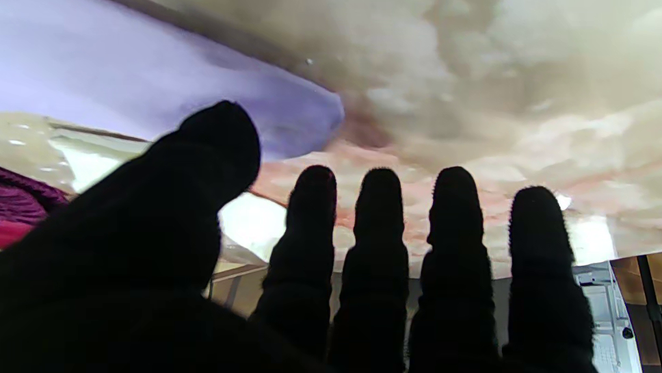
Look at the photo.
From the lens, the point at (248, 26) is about 4.0 inches away.
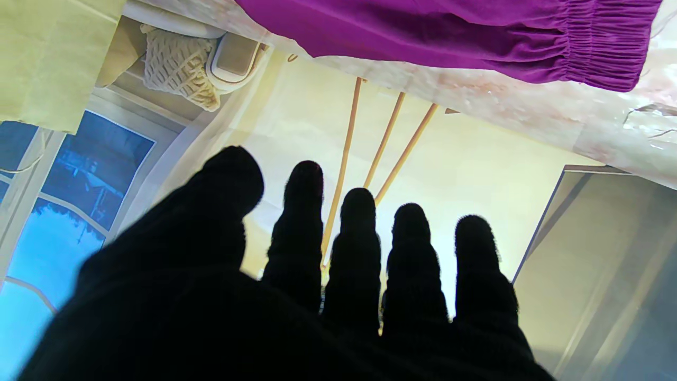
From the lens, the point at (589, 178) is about 17.4 inches away.
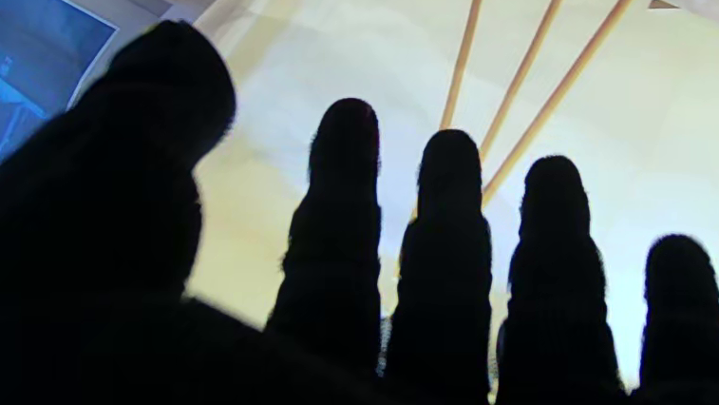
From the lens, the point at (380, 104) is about 23.6 inches away.
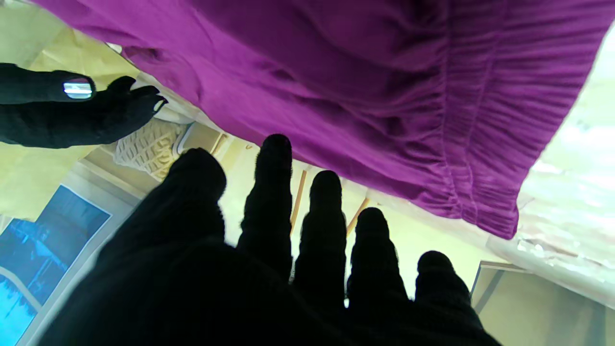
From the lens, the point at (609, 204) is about 6.2 inches away.
